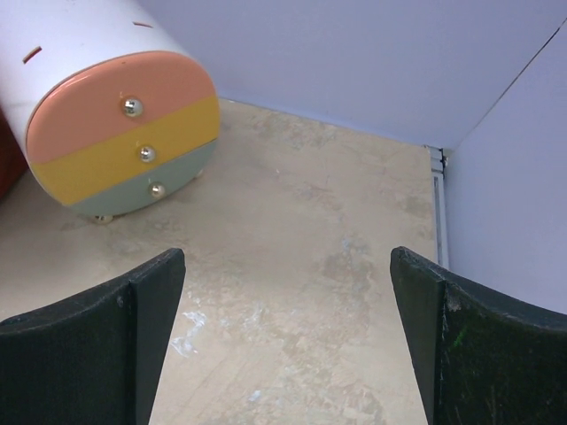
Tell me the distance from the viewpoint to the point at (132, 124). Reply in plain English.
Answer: Seen from the camera, the point at (132, 124) lies at a depth of 0.387m.
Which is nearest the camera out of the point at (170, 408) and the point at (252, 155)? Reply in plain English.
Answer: Looking at the point at (170, 408) and the point at (252, 155), what sits nearer the lens is the point at (170, 408).
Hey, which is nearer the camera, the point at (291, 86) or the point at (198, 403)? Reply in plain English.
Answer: Comparing how far the point at (291, 86) and the point at (198, 403) are from the camera, the nearer is the point at (198, 403).
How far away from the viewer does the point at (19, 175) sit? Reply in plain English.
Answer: Seen from the camera, the point at (19, 175) lies at a depth of 0.528m.
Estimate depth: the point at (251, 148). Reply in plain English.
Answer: Along the camera's viewing axis, the point at (251, 148) is 0.629m out.
